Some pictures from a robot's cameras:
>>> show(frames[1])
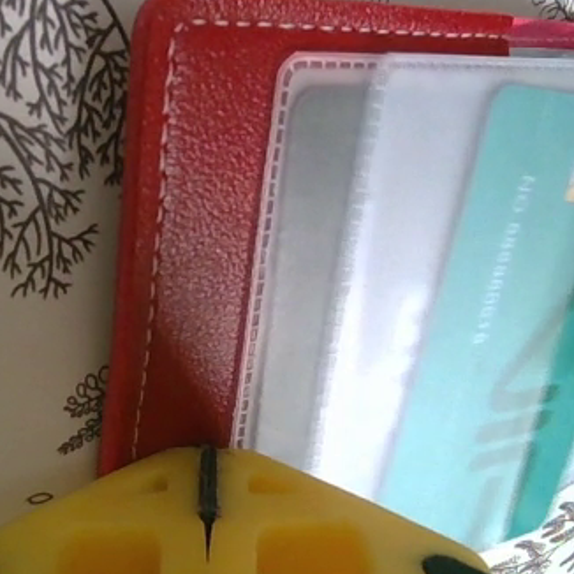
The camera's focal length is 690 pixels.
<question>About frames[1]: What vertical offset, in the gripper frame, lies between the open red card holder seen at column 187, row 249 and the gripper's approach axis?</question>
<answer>37 millimeters up.</answer>
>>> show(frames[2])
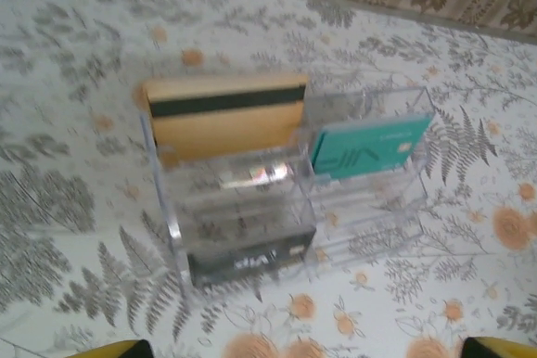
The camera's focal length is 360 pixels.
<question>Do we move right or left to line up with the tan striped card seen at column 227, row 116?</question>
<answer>Left.</answer>
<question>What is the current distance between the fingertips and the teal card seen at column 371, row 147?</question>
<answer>Approx. 194 millimeters.</answer>
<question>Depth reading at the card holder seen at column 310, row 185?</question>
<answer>Approx. 256 millimeters.</answer>
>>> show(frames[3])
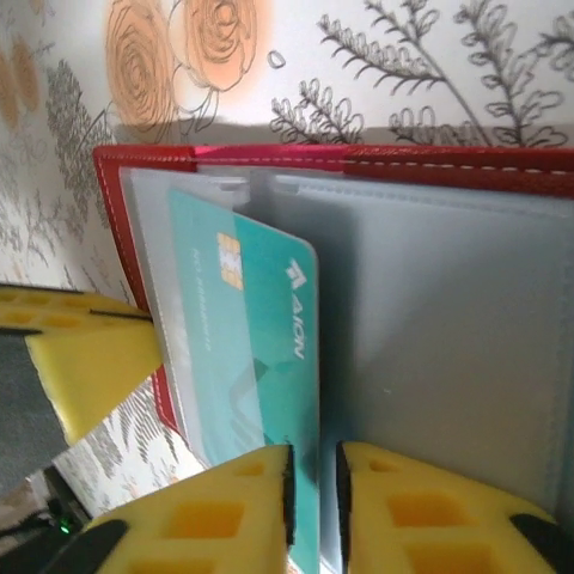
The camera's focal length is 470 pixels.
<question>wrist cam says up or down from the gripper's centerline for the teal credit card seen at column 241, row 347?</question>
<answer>Up.</answer>
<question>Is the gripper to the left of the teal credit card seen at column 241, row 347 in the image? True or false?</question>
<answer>False.</answer>
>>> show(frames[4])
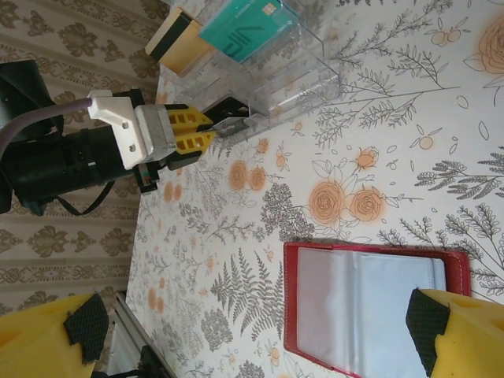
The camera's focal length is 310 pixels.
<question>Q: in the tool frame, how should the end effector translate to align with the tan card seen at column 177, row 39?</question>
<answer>85 millimeters left; 78 millimeters up.</answer>
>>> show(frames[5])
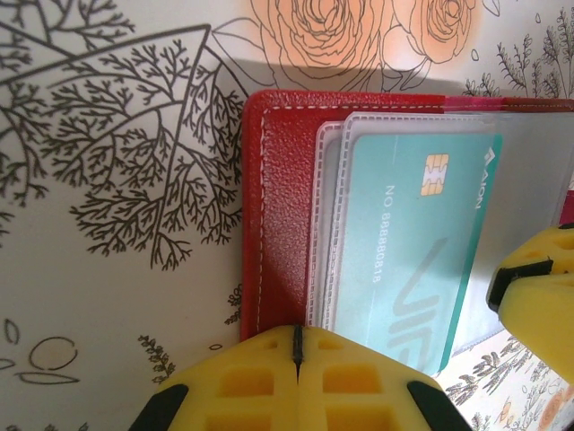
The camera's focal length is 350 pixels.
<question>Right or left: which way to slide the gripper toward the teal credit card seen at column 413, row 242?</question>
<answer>Right.</answer>
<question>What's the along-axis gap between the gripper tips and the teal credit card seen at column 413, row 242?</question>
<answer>Approx. 17 millimeters.</answer>
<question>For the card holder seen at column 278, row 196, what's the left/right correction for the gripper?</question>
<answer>4 millimeters left.</answer>
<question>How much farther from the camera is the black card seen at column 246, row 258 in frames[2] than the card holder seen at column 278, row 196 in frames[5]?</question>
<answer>175 millimeters.</answer>
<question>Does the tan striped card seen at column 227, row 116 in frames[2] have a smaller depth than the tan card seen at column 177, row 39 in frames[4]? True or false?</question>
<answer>True.</answer>
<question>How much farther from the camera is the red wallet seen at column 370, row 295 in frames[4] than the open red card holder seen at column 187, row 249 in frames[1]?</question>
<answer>157 millimeters.</answer>
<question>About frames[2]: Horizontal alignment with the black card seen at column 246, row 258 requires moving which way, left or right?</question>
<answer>Left.</answer>
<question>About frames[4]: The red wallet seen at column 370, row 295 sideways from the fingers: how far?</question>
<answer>88 millimeters right.</answer>
